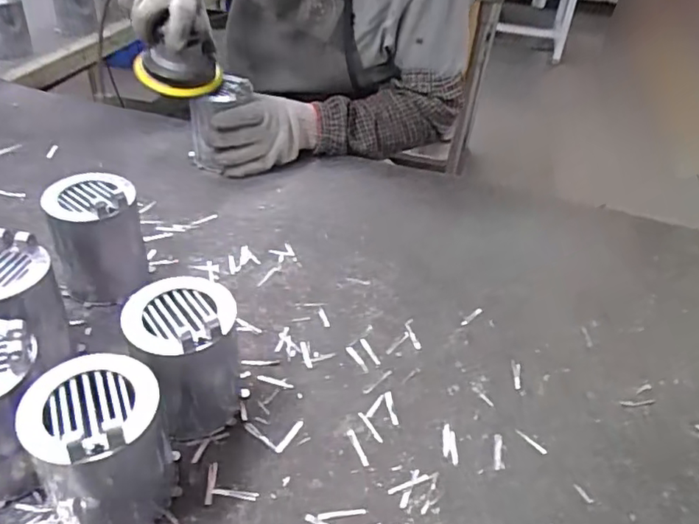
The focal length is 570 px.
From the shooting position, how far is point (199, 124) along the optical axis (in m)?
0.808

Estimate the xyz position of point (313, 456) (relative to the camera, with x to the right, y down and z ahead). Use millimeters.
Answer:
(-31, 168, 488)

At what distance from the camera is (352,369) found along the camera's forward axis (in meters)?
0.569

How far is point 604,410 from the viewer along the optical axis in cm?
54.9

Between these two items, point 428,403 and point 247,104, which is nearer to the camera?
point 428,403

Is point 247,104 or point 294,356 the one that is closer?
point 294,356

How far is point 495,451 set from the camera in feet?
1.650

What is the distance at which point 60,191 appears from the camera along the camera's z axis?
22.40 inches

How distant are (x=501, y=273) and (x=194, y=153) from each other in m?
0.480

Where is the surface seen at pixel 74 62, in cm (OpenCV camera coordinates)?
(-57.5, -41.7, 119.5)

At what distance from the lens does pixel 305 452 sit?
0.490m

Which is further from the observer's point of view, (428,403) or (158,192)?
(158,192)

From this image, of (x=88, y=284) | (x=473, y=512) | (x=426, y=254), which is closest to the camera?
(x=473, y=512)

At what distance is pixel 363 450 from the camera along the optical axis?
0.496m

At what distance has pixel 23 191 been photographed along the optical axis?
29.58 inches

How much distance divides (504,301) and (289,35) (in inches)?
22.15

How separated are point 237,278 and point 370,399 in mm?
219

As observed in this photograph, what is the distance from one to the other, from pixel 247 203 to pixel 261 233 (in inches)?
2.88

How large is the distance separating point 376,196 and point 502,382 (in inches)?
13.94

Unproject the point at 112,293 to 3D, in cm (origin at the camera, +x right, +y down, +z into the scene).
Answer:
(-26.7, 3.6, 63.8)

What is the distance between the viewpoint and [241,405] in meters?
0.521

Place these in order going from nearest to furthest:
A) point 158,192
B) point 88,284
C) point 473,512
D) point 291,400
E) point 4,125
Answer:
point 473,512, point 291,400, point 88,284, point 158,192, point 4,125

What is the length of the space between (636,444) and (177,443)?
16.23 inches
